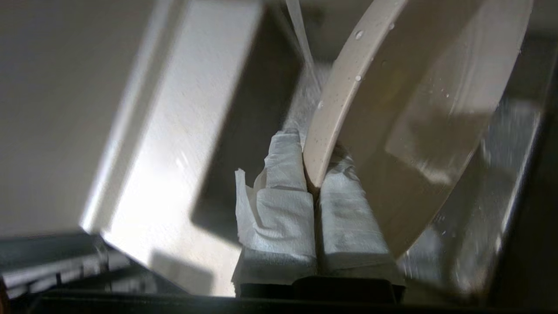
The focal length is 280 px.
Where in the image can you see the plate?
(406,109)

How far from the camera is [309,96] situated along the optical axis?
643 millimetres

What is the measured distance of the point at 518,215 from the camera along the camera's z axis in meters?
0.487
